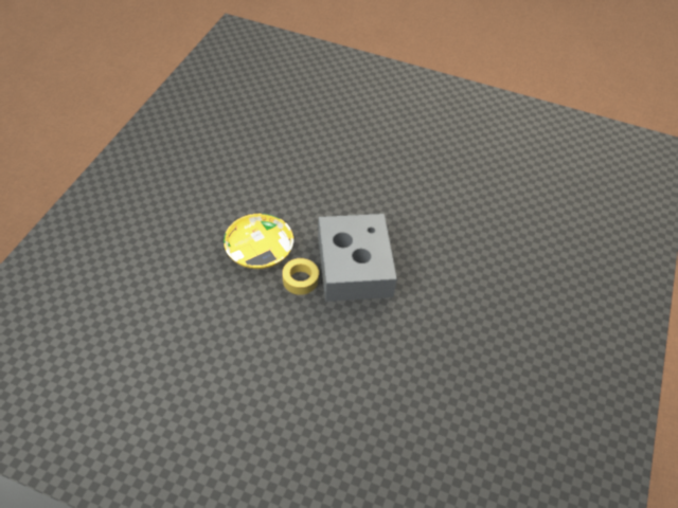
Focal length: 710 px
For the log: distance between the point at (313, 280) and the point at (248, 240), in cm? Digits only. 12.9
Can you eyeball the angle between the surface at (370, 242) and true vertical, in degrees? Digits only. 90
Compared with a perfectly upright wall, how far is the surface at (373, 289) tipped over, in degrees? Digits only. 0
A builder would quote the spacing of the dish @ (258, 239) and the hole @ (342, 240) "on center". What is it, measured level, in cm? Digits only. 12.4
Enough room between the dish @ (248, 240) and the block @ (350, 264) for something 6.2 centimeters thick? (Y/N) N
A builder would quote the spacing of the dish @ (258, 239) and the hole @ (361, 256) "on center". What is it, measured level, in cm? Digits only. 15.6
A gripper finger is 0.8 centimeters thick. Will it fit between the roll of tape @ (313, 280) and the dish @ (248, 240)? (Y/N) Y
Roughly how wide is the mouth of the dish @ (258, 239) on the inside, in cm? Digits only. 9.8
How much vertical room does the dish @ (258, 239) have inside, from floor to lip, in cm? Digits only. 1.4
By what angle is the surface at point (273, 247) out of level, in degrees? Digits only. 0
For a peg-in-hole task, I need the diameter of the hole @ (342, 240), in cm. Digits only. 2.9
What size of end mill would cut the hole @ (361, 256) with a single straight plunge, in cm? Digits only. 2.8
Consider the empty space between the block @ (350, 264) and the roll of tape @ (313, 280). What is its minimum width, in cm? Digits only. 0.7
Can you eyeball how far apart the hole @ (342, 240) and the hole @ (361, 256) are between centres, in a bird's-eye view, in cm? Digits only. 3.9
